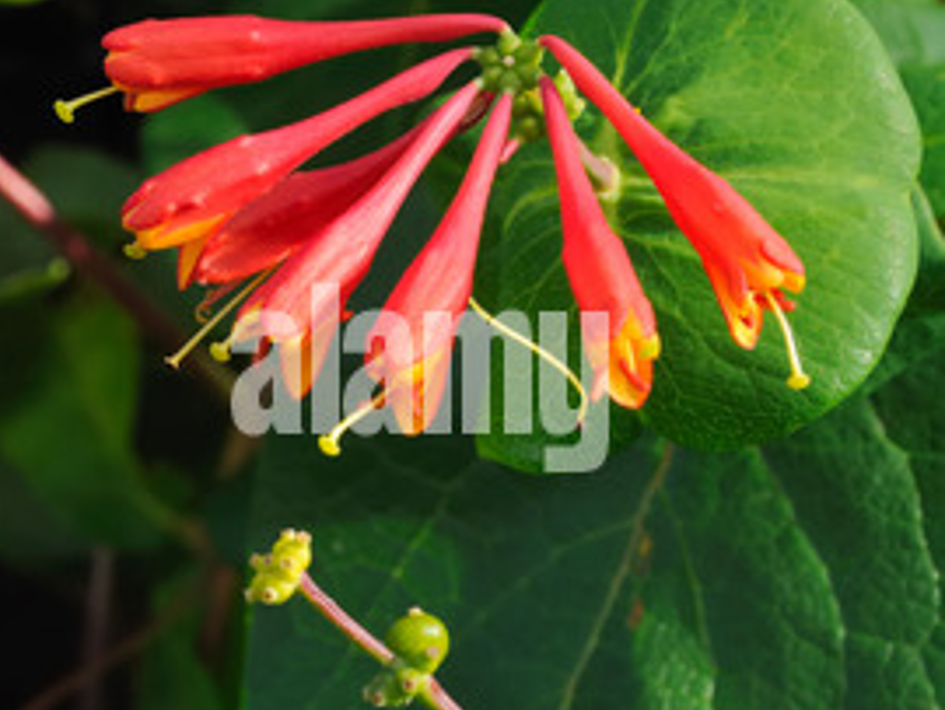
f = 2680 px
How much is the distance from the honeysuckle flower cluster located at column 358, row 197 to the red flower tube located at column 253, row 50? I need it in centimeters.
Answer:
It's about 2.0 cm.
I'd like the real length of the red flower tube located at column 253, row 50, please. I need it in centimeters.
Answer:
4.3 cm or so.
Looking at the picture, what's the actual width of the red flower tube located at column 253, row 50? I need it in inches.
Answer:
About 0.3 in, judging by the image.
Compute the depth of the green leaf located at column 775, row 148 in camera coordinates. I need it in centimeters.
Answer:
Around 30.3 cm.
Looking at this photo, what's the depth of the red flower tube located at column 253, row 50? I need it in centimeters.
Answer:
Estimated at 29.6 cm.
